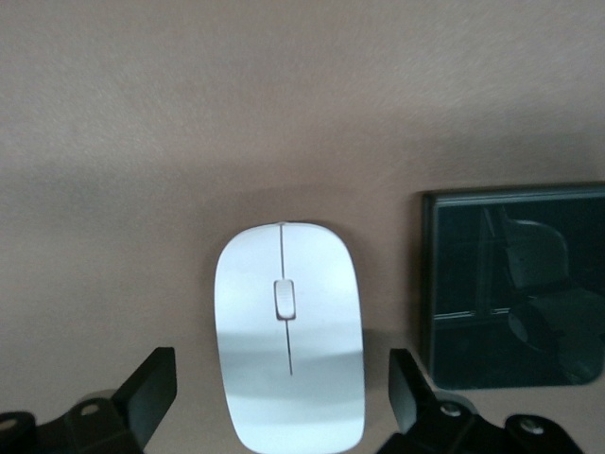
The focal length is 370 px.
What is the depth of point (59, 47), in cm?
13.2
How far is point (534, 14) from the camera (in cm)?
12.5
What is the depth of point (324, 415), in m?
0.144
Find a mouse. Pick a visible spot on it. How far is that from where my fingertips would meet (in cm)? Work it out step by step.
Where the fingertips would meet: at (282, 369), depth ≈ 16.4 cm
Mouse: at (288, 311), depth ≈ 13.6 cm
Ahead = object depth − fingertip depth = 13.6 − 16.4 = -2.8 cm
Right of the fingertips ≈ 0.4 cm
Down from the fingertips ≈ -3.2 cm
Distance = √(ahead² + right² + down²) = √((-2.8)² + 0.4² + (-3.2)²) = 4.3 cm
